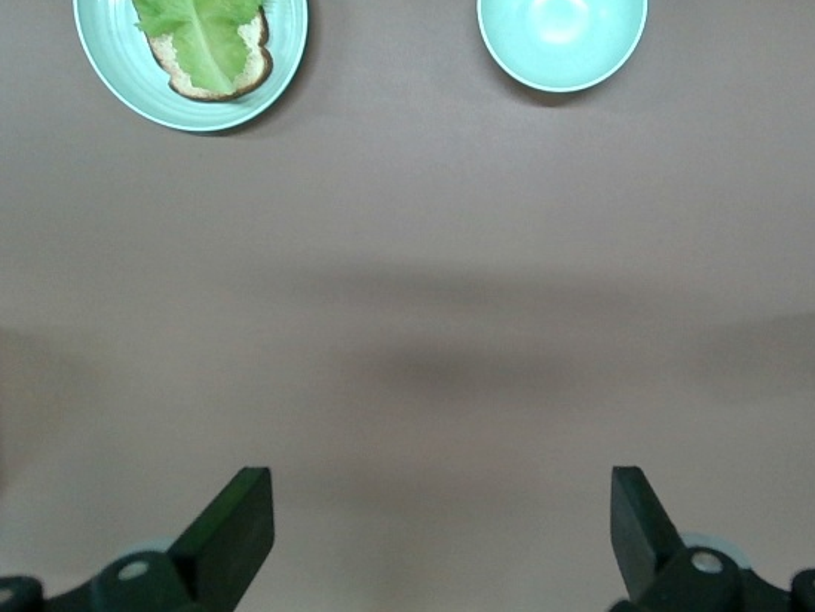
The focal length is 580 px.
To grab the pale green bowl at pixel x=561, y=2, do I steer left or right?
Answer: Compared with the jaws, the pale green bowl at pixel x=561, y=2 is off to the right.
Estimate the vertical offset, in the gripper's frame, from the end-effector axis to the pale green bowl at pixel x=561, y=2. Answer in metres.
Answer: The TCP, moving up or down in the tool frame to center on the pale green bowl at pixel x=561, y=2, needs to go 0.256 m up.
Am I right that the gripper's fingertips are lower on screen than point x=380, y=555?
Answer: No.
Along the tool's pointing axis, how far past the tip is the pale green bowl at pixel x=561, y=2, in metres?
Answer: The remaining forward travel before the fingers are even with the pale green bowl at pixel x=561, y=2 is 0.352 m.
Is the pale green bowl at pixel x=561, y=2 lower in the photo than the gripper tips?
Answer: No.
